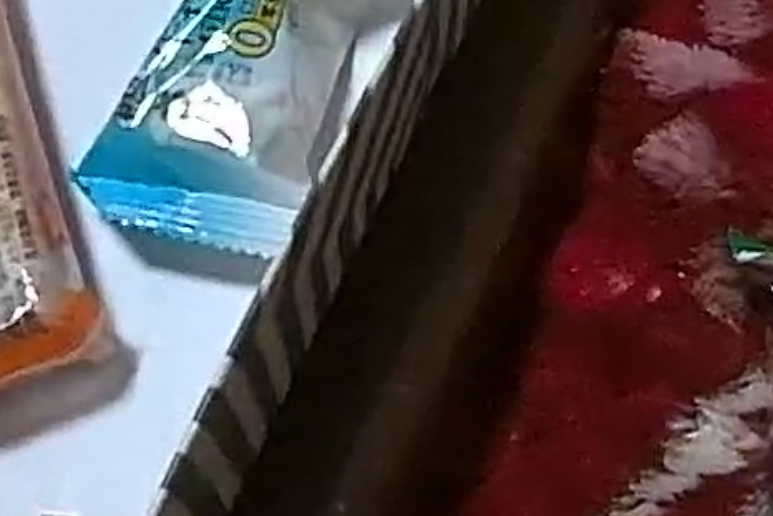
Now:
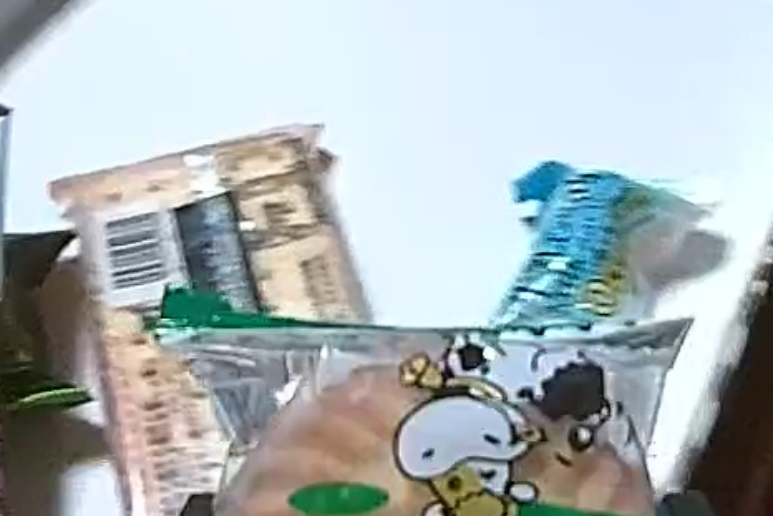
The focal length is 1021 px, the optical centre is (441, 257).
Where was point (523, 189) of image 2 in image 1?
out of view
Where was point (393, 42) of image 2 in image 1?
out of view
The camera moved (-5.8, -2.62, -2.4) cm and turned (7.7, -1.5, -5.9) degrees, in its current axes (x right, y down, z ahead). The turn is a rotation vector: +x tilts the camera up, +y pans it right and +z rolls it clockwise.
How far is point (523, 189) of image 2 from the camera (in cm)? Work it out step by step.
In image 1: out of view, so can't triangulate
Depth by eye ≈ 23.4 cm
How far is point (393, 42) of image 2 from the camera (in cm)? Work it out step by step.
In image 1: out of view, so can't triangulate
Depth by eye ≈ 28.2 cm
